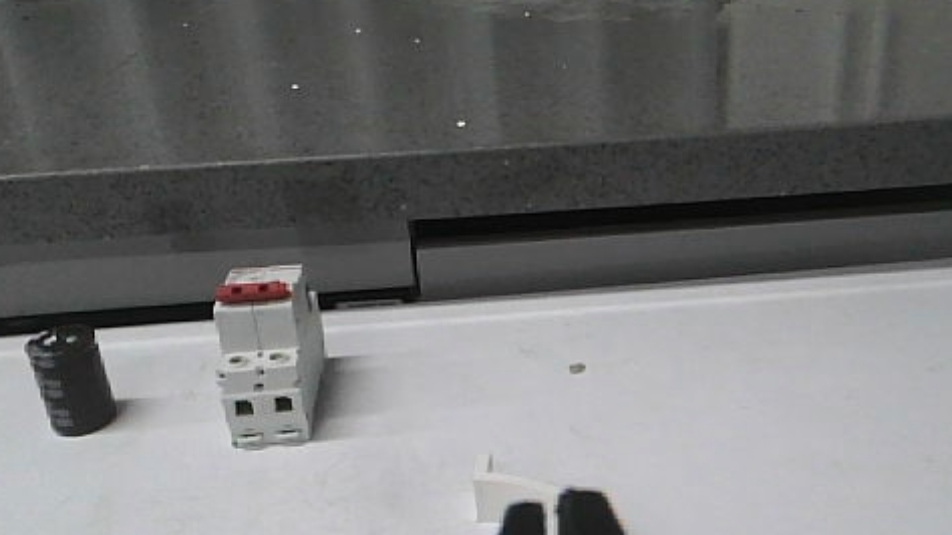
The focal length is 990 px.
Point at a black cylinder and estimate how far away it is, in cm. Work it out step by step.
Location: (73, 381)
Opposite edges: (56, 329), (87, 433)
Size in pixels = sqrt((87 - 56)**2 + (433 - 329)**2) = 109 px
Actual size ~ 5.2 cm
Depth = focal length * actual size / size in pixels = 990 * 5.2 / 109 = 47.2 cm
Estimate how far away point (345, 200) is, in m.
0.544
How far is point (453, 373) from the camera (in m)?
0.517
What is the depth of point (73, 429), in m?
0.477
